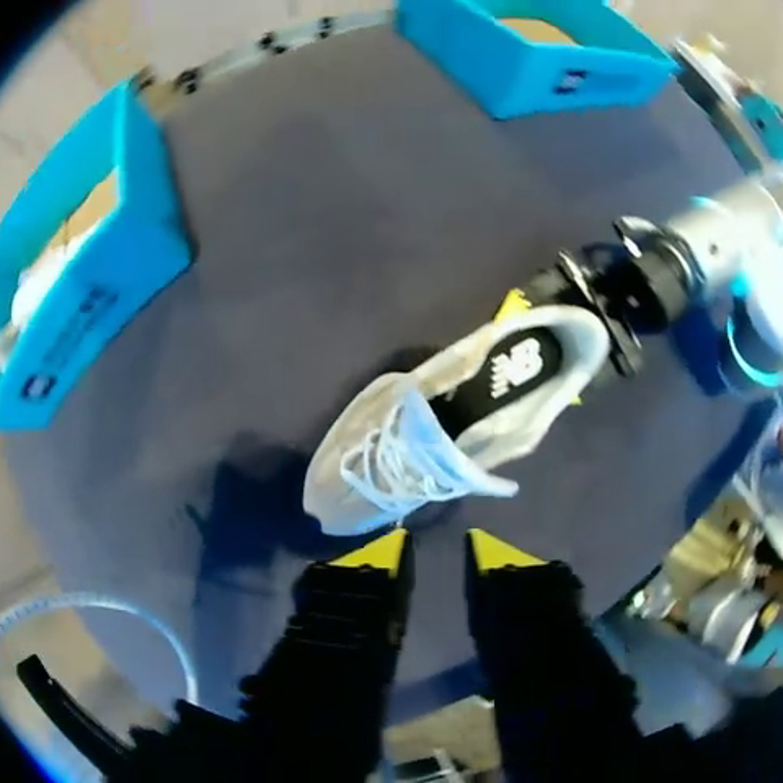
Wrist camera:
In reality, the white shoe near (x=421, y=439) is 109 mm wide.
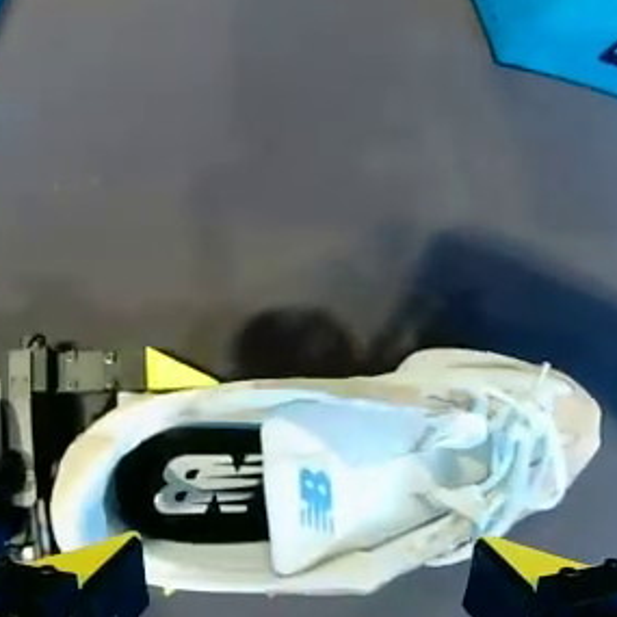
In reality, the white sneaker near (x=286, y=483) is 79 mm wide.
